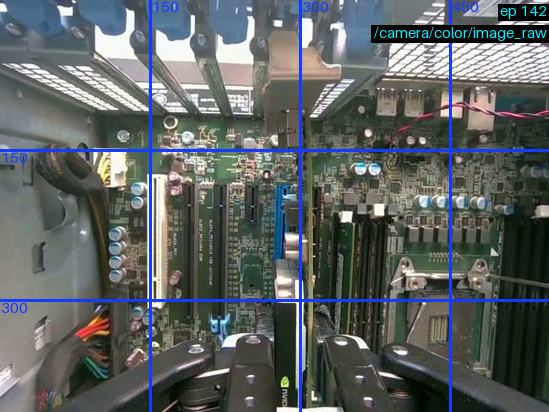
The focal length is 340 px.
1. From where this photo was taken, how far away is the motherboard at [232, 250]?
It's 22.9 centimetres away.
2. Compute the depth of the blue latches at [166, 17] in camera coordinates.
It's roughly 10.3 centimetres from the lens.
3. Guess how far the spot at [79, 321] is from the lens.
The depth is 20.2 centimetres.
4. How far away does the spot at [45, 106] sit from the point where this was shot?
16.6 centimetres from the camera.
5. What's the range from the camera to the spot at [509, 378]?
Around 24.5 centimetres.
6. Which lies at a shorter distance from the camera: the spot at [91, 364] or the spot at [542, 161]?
Should be the spot at [91, 364].
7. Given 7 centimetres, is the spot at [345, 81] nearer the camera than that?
Nope
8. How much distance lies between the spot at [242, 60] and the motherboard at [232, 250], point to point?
Best guess: 13.6 centimetres.
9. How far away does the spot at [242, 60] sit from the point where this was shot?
It's about 12.2 centimetres away.
